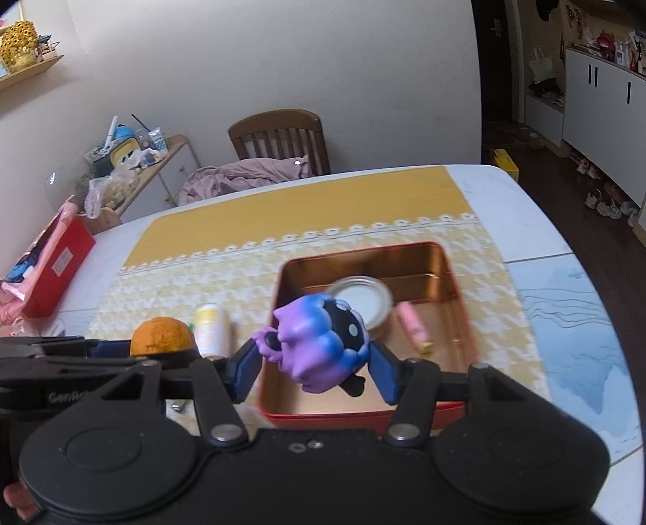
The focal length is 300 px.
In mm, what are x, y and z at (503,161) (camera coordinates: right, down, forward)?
(994, -607, 1291)

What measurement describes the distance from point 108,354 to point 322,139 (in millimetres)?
978

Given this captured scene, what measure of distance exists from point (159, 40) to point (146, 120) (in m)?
0.392

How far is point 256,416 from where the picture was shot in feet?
0.939

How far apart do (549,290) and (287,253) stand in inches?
14.86

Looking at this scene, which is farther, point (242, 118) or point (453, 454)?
point (242, 118)

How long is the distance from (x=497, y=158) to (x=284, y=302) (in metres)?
1.554

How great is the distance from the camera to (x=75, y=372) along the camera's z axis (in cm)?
9.7

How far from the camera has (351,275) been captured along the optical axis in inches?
14.16

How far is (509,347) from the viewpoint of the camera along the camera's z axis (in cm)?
26.6

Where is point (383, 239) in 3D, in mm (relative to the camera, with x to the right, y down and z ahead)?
(97, -53, 426)

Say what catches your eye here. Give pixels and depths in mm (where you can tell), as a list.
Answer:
- red box (57, 267)
- pink tube (412, 327): 294 mm
- tin box (464, 323): 245 mm
- wooden chair (281, 139): 1144 mm
- white lid (361, 301): 324 mm

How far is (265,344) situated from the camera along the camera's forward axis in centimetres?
12.6

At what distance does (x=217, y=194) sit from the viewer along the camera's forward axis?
1035 millimetres

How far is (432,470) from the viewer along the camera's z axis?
0.147 ft

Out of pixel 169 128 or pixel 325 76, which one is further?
pixel 169 128

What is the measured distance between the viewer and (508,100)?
2160mm

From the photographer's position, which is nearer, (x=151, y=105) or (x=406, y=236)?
(x=406, y=236)
